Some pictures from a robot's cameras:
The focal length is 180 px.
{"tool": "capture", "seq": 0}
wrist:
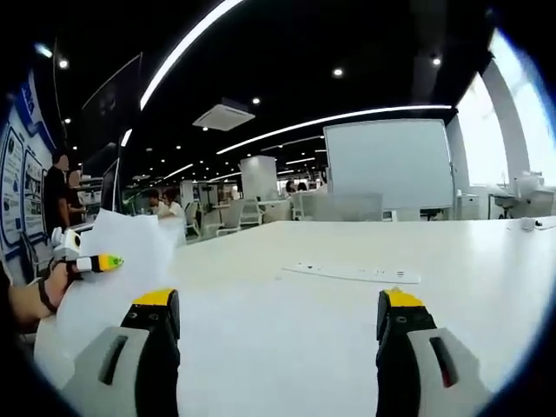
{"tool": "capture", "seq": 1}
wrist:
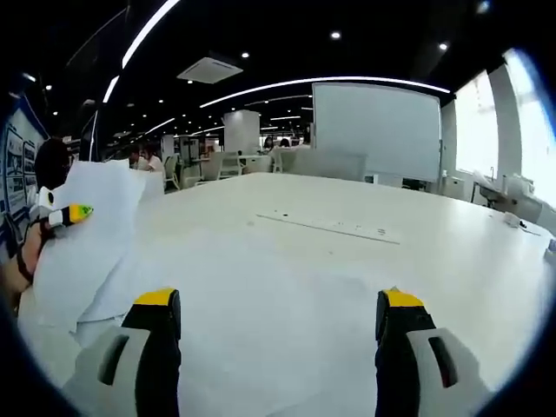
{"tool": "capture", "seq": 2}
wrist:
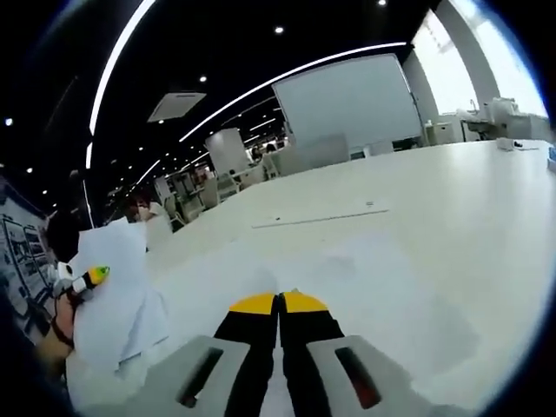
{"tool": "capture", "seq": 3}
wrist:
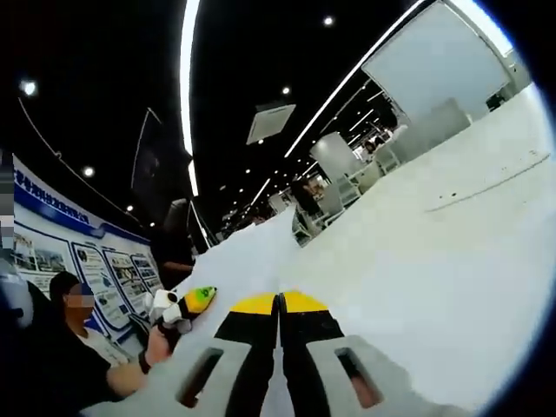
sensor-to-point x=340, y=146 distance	503 centimeters
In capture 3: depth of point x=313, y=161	506 centimeters
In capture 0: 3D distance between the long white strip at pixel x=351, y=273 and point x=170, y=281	39 centimeters
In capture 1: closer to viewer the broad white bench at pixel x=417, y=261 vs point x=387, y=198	The broad white bench at pixel x=417, y=261
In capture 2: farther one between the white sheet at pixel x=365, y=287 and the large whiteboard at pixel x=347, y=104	The large whiteboard
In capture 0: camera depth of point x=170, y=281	34 centimeters
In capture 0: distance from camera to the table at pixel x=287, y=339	18 centimeters
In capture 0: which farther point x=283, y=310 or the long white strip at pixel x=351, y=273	The long white strip at pixel x=351, y=273
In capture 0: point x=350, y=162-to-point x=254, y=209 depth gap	239 centimeters
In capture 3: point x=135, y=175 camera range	82 centimeters
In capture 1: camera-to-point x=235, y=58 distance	238 centimeters
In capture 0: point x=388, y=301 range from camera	8 centimeters
